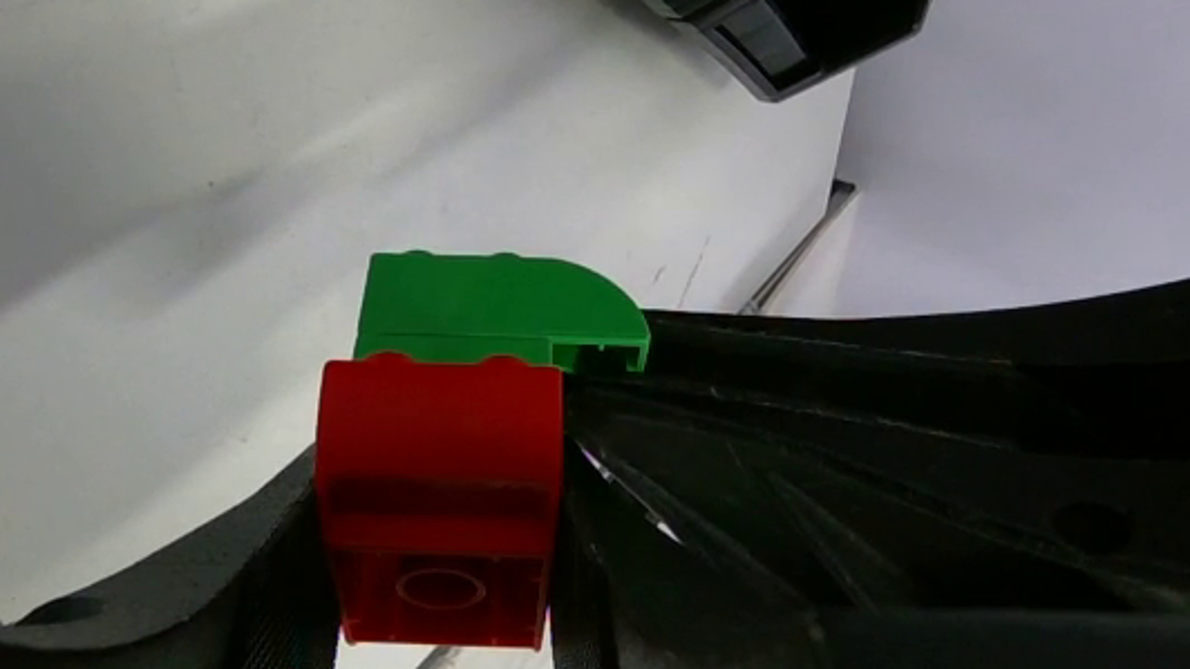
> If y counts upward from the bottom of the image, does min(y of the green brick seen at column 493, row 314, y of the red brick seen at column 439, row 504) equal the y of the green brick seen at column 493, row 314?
No.
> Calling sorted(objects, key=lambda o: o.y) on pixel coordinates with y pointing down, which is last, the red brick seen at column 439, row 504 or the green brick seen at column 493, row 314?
The red brick.
